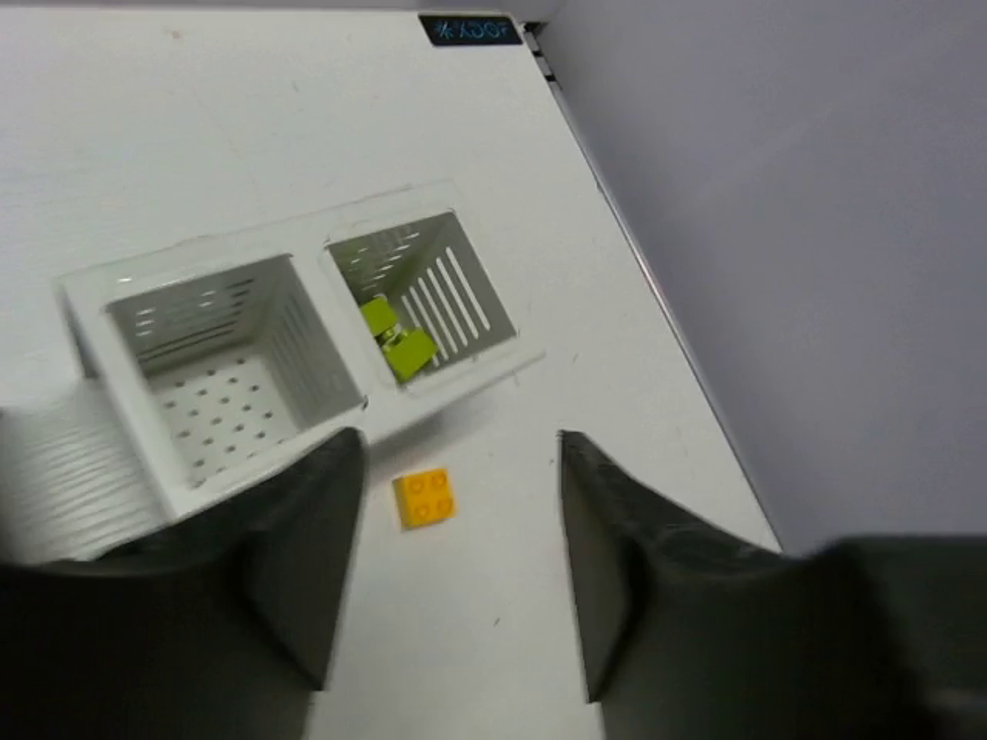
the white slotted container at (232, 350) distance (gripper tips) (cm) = 23.8
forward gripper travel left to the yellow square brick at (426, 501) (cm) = 9.6
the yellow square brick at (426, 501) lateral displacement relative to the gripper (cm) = 3.0 to the left
